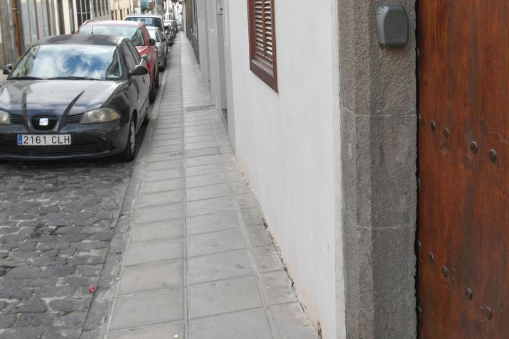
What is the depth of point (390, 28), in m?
2.26
